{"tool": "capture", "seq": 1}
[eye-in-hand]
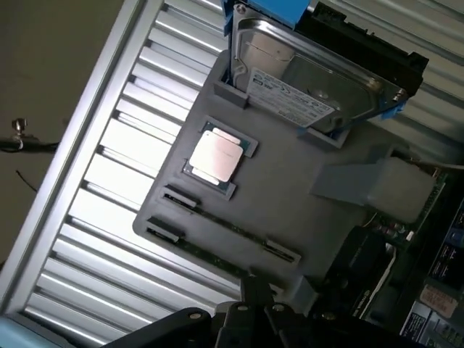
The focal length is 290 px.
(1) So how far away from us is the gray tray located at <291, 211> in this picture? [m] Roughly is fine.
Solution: about 0.29 m
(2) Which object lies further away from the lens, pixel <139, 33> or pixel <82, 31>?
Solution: pixel <82, 31>
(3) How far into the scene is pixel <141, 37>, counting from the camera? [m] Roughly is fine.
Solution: about 0.29 m
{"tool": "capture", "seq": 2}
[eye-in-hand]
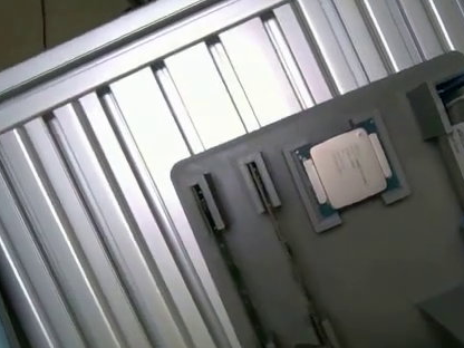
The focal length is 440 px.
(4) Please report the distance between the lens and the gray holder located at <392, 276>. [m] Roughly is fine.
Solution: about 0.27 m
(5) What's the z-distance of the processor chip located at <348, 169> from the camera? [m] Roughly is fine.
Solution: about 0.26 m
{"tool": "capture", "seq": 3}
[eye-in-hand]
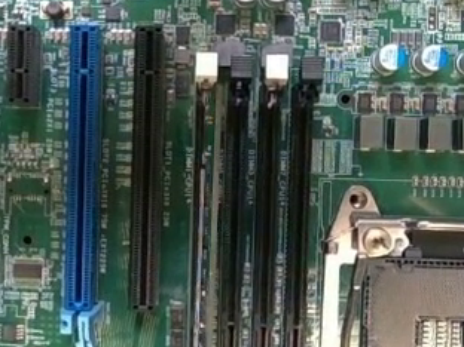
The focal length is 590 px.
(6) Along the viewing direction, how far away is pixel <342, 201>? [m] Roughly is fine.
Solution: about 0.19 m
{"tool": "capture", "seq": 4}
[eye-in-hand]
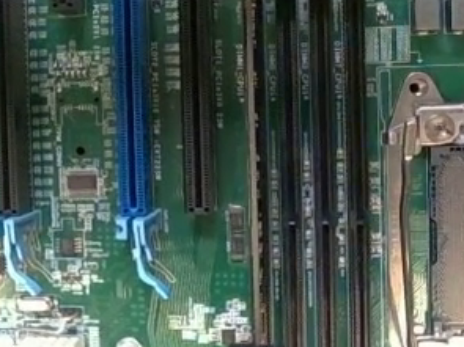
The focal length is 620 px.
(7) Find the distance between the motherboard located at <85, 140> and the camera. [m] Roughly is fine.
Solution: about 0.20 m
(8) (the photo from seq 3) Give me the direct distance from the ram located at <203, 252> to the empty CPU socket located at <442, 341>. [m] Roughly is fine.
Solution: about 0.08 m
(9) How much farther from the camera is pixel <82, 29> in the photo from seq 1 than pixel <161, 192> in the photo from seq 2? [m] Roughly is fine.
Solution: 0.85 m
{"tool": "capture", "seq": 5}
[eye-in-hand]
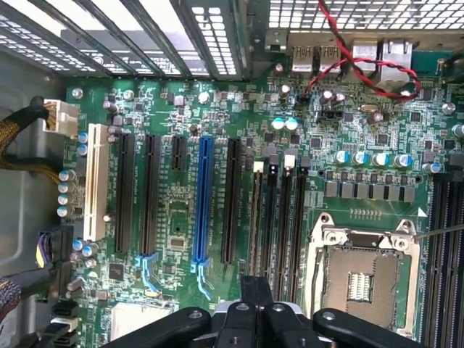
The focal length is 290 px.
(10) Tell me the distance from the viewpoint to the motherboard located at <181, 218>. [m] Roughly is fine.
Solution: about 0.22 m
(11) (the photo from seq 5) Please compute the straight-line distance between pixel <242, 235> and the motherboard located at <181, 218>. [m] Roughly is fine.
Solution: about 0.05 m
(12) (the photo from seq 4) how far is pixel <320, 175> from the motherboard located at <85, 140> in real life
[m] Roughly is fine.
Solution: about 0.08 m
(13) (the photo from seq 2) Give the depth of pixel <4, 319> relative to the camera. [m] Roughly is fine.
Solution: about 0.28 m
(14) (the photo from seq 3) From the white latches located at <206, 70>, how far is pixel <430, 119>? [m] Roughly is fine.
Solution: about 0.07 m
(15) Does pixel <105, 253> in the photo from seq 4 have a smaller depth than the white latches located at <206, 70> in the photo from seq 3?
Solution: no
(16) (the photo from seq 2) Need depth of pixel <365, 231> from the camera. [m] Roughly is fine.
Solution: about 0.28 m
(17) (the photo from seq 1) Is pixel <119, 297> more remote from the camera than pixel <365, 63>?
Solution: yes
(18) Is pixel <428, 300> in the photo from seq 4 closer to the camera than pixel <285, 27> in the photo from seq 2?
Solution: yes
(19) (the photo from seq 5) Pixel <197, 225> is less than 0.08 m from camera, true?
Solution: no
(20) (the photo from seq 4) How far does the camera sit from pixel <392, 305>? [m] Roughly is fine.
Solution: about 0.20 m
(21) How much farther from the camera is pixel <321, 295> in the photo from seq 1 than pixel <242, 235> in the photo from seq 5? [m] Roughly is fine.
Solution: 0.04 m
